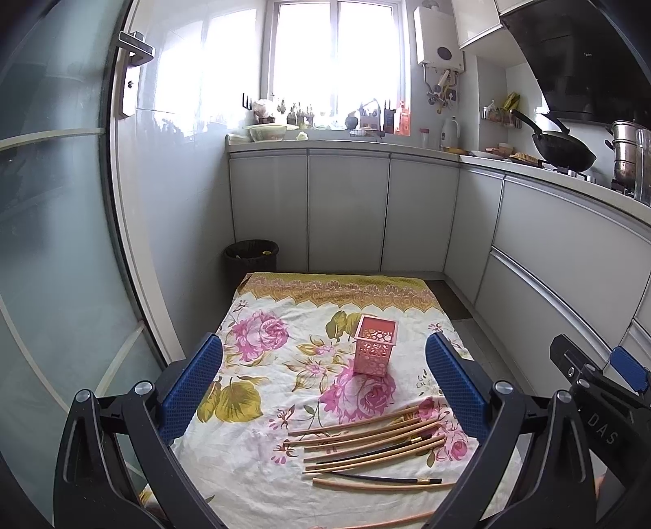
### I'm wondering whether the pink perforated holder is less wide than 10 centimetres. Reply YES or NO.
YES

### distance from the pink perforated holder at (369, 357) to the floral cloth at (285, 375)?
about 17.6 centimetres

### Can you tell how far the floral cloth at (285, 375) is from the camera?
about 48.0 centimetres

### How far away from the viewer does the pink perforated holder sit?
about 46.3 centimetres

